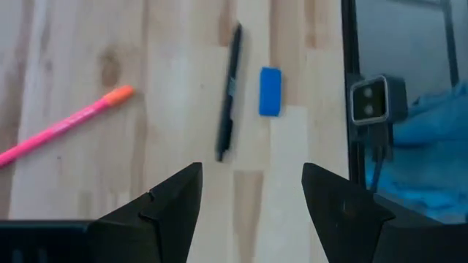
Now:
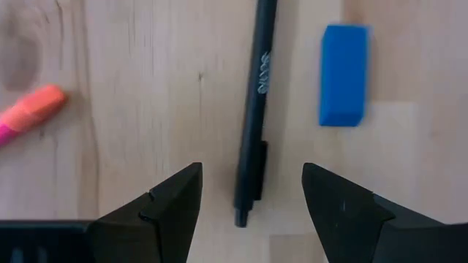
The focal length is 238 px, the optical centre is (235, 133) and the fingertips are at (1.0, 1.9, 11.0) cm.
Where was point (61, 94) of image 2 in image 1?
[131, 89]
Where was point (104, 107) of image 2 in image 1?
[152, 98]
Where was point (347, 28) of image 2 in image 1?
[272, 69]
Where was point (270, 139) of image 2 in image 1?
[234, 119]
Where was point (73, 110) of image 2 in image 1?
[135, 98]
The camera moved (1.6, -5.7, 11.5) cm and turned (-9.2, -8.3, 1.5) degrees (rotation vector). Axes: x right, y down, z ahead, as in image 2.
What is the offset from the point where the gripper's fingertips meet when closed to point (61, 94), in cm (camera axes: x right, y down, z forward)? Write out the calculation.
Same point in image 1: (131, 89)
Lens distortion: small
Without the rotation = (131, 89) rotated by (9.2, 8.3, -1.5) degrees = (165, 54)
Parallax in x = 165 - 61 = 104 px
Pixels from centre = 165 - 235 = -70 px
Depth = (focal length · move right - pixels from centre · move ahead) / parallax = (238 · 1.6 - (-70) · 11.5) / 104 = (380.8 - (-805)) / 104 = 1185.8 / 104 = 11.4 cm
Right of the camera ≈ -8.5 cm
Down from the camera ≈ -1.9 cm
From the fingertips = (right, down, depth) - fingertips = (-8.5, -1.9, 11.4) - (1.0, 1.9, 11.0) = (-9.5, -3.8, 0.4) cm
If I closed now, would that point be between the fingertips? no
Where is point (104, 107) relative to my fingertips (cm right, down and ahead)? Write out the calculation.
Same point in image 1: (152, 98)
Lens distortion: small
Without the rotation = (152, 98) rotated by (9.2, 8.3, -1.5) degrees = (186, 62)
Parallax in x = 186 - 104 = 82 px
Pixels from centre = 186 - 235 = -49 px
Depth = (focal length · move right - pixels from centre · move ahead) / parallax = (238 · 1.6 - (-49) · 11.5) / 82 = (380.8 - (-563.5)) / 82 = 944.3 / 82 = 11.5 cm
Right of the camera = (x - centre x) · depth / focal length = (104 - 235) · 11.5 / 238 = -6.3 cm
Down from the camera = (y - centre y) · depth / focal length = (107 - 133) · 11.5 / 238 = -1.3 cm
From the fingertips = (right, down, depth) - fingertips = (-6.3, -1.3, 11.5) - (1.0, 1.9, 11.0) = (-7.3, -3.2, 0.5) cm
If I closed now, would that point be between the fingertips? no
